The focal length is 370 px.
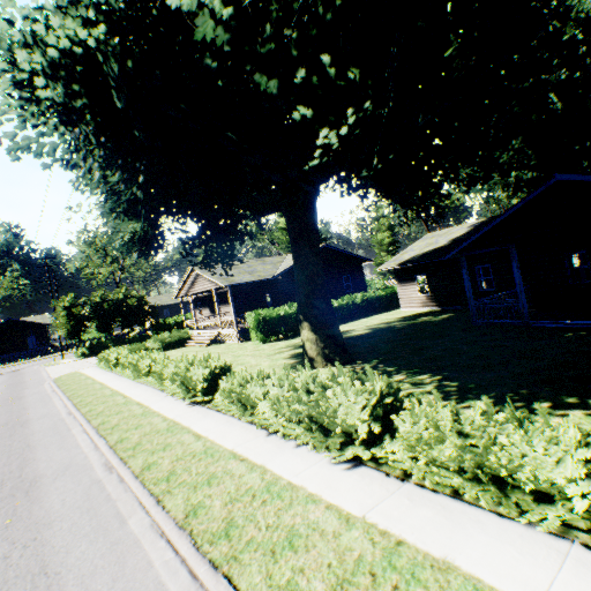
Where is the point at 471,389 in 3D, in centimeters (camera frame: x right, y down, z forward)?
(465, 249, 1007)

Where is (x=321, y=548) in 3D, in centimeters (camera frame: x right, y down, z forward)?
(33, 333, 500)

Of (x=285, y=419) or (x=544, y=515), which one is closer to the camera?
(x=544, y=515)

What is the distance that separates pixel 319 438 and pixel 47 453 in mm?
8639

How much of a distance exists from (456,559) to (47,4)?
1442 centimetres

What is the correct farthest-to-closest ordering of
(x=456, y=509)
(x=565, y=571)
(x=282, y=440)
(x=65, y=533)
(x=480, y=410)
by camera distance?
(x=282, y=440) → (x=65, y=533) → (x=480, y=410) → (x=456, y=509) → (x=565, y=571)

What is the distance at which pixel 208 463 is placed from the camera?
8.11 meters

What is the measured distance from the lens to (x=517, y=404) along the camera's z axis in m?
8.64

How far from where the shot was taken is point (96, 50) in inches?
366

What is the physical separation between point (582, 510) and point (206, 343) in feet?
92.2

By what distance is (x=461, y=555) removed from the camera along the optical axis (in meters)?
4.53

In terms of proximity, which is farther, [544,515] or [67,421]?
[67,421]

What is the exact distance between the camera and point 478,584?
4102 mm

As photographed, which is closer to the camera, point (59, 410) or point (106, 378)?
point (59, 410)

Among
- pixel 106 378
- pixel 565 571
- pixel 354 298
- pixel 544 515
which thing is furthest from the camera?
pixel 354 298

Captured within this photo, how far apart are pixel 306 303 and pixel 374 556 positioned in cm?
1129

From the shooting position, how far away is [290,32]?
7.97m

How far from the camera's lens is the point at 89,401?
16588 millimetres

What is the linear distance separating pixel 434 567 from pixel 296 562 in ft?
5.46

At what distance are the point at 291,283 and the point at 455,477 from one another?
26055mm

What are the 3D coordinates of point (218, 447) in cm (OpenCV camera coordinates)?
(-184, 361, 889)

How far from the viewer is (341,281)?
115 ft

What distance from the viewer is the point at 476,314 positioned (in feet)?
61.1
